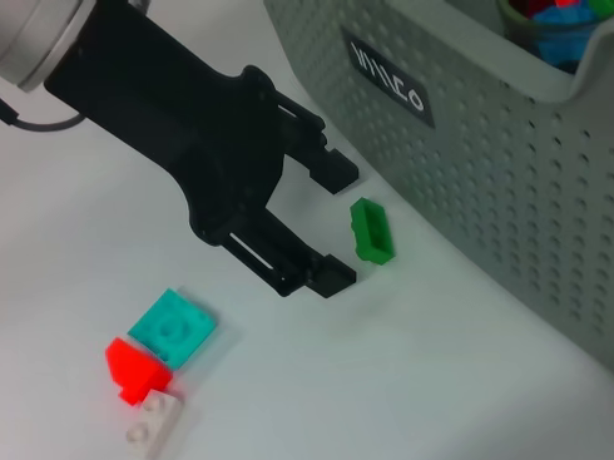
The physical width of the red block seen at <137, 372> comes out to 3 cm.
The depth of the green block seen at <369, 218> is 37 cm.
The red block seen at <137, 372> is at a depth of 37 cm.
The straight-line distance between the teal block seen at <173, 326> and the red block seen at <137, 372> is 3 cm.
